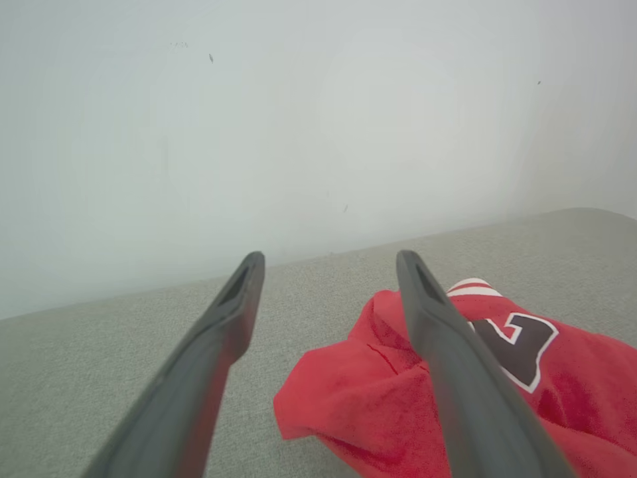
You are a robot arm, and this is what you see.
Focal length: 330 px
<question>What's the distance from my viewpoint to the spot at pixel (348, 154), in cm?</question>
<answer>It's roughly 55.9 centimetres from the lens.</answer>
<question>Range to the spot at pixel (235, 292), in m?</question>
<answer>The camera is 0.091 metres from the spot at pixel (235, 292).</answer>
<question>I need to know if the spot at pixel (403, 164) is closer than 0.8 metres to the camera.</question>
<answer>Yes.</answer>
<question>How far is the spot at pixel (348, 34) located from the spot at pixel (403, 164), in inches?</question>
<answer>Straight line: 9.0 inches.</answer>
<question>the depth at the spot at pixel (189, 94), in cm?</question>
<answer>The spot at pixel (189, 94) sits about 46.1 centimetres away.</answer>
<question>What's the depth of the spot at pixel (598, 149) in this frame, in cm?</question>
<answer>70.7 centimetres, roughly.</answer>
